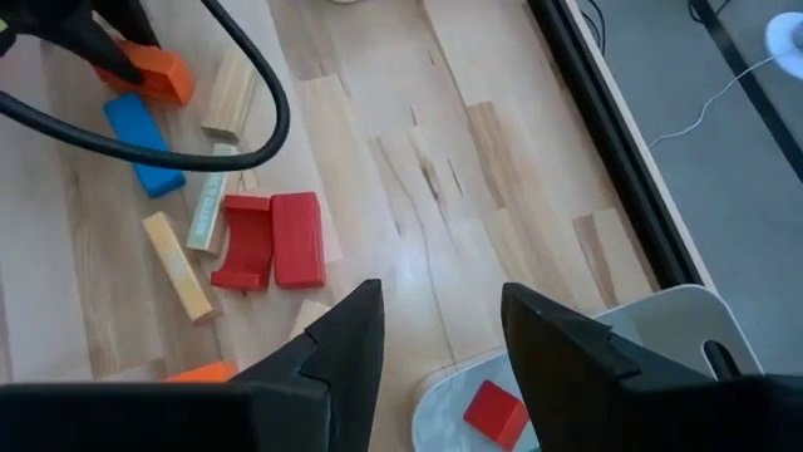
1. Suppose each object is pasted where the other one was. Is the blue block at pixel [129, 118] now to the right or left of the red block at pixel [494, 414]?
Right.
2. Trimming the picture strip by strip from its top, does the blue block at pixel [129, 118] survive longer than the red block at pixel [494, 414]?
No.
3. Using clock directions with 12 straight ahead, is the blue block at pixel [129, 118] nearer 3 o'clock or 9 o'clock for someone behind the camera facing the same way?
9 o'clock.
